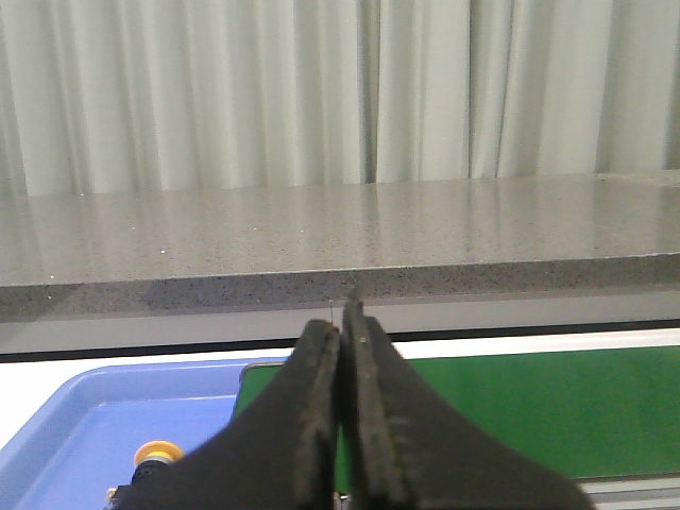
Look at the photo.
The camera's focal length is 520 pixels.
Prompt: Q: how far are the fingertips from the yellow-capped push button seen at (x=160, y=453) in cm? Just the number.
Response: 33.0

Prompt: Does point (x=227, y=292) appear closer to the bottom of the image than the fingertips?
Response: no

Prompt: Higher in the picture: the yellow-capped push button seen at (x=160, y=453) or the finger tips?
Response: the finger tips

